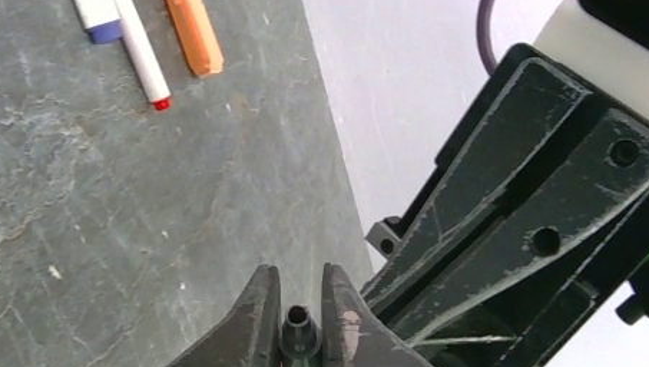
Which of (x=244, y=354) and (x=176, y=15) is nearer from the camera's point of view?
(x=244, y=354)

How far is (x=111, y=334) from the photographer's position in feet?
0.69

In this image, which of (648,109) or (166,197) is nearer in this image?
(648,109)

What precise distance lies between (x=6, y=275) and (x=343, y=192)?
0.45 metres

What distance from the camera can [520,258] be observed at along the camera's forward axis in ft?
0.57

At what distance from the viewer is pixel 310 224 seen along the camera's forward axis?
1.548 ft

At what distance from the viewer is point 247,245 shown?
1.132 ft

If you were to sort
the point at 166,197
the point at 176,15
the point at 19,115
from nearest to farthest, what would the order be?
the point at 19,115, the point at 166,197, the point at 176,15

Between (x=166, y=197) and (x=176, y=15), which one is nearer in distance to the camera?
(x=166, y=197)

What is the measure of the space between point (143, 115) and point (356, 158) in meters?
0.41

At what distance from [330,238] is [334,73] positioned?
21.3 centimetres

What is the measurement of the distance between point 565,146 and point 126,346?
161 millimetres

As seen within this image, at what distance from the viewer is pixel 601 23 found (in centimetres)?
19.4

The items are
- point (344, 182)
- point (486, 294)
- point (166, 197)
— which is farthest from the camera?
point (344, 182)

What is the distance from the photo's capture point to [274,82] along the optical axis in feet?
1.53

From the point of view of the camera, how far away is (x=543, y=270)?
0.19m

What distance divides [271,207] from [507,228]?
0.24 meters

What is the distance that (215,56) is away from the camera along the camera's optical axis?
0.33 m

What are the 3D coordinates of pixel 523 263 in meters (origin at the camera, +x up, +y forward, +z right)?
(-0.022, 0.173, 0.055)

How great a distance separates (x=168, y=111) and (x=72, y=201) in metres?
0.09

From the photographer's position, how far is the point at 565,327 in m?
0.20

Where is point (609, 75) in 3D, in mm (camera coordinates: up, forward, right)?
(33, 193, 87)

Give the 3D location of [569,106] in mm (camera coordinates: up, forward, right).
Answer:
(22, 183, 71)
